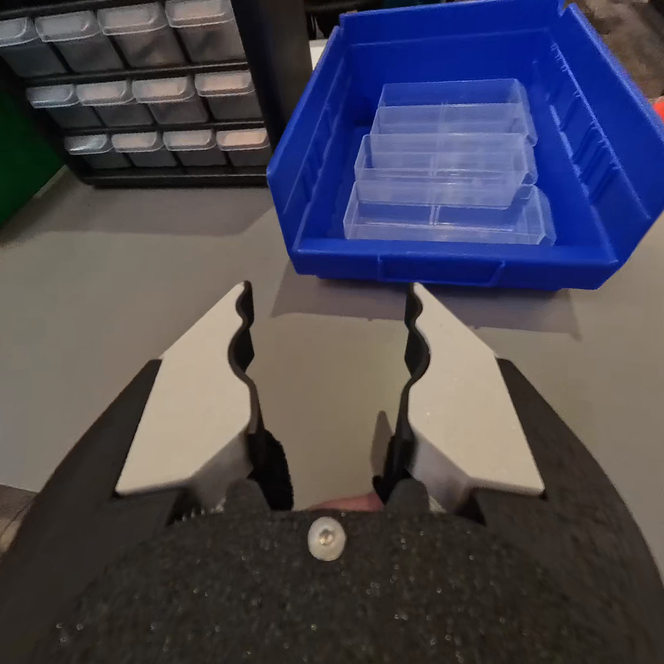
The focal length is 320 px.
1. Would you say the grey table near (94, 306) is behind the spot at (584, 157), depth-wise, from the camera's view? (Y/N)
Y
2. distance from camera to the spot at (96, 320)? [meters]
0.277 meters
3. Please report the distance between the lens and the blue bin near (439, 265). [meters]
0.210 meters
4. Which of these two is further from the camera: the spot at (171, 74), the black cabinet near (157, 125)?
the black cabinet near (157, 125)
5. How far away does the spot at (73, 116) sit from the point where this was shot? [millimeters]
318 millimeters
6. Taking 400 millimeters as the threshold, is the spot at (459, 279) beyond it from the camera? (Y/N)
N
